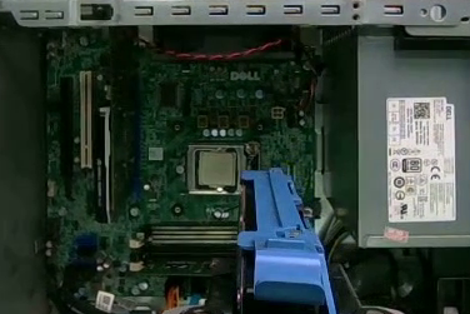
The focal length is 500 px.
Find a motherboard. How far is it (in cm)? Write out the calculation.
Position in the image: (155, 130)
Opposite edges: (48, 170), (315, 170)
Span in the image = 315 − 48 = 267 px
True span ≈ 24.2 cm
Depth = focal length × true span ÷ span in the image = 500 × 24.2 ÷ 267 = 45.3 cm
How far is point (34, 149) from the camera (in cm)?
42.0
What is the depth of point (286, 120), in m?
0.445
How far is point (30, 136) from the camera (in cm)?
41.2
